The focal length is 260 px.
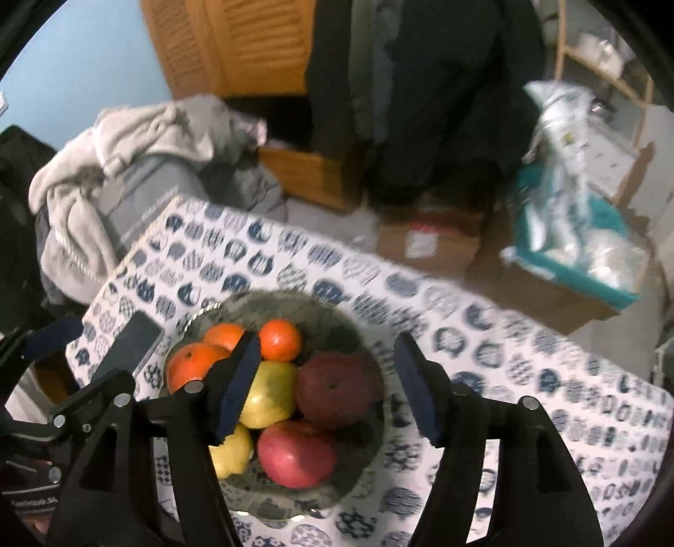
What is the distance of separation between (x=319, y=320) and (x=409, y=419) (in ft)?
0.49

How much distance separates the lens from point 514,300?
42.9 centimetres

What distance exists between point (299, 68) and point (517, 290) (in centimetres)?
68.5

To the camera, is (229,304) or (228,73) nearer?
(229,304)

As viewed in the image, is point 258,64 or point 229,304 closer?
point 229,304

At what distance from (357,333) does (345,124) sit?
42.1 cm

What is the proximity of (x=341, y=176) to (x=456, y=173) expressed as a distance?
0.33m

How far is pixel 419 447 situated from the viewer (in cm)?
19.6

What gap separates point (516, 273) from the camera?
0.38 meters

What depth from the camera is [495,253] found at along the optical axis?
464 millimetres

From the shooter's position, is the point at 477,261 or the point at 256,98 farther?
the point at 256,98

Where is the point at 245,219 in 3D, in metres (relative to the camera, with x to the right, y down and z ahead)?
(-0.119, -0.078, 0.367)

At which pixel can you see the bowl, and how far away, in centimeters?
[334,314], 29.4 centimeters

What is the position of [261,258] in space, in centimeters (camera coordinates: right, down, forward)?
(-8.8, -1.8, 34.7)

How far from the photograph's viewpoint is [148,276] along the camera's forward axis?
35.0cm

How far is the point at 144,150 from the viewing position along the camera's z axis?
352mm

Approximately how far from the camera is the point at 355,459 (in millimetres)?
187

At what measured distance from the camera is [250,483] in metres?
0.20
